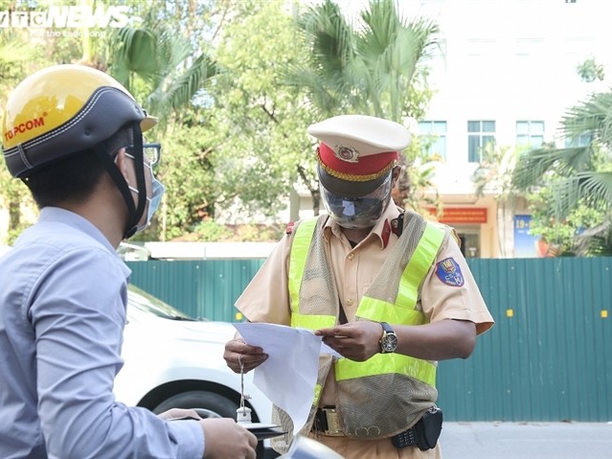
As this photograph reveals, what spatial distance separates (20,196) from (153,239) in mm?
4472

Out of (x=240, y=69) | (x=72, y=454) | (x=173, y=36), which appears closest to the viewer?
(x=72, y=454)

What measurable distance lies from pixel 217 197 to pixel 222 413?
1737cm

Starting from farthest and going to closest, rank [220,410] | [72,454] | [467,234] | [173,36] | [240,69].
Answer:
[467,234], [240,69], [173,36], [220,410], [72,454]

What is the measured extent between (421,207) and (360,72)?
48.8 ft

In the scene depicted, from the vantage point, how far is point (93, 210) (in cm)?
176

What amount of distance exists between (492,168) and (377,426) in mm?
28424

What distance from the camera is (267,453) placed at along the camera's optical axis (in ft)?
9.55

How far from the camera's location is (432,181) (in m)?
30.4

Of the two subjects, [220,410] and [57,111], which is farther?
[220,410]

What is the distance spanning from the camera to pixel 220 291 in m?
11.8

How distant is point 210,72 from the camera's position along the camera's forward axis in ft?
46.6

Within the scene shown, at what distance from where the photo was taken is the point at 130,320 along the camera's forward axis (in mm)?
6979

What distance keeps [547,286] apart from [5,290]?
33.0ft

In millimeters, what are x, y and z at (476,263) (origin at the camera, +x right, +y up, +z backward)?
(2270, -459, -10955)

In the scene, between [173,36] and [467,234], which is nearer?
[173,36]

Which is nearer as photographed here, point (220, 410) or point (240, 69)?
point (220, 410)

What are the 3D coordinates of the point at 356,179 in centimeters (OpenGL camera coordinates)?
(17, 17, -275)

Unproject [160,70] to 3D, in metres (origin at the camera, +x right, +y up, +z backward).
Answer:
(-2.37, 2.59, -13.48)

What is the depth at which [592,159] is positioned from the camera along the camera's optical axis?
41.7 feet

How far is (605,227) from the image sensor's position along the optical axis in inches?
487

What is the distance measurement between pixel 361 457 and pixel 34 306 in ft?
4.73

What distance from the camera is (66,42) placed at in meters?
21.0
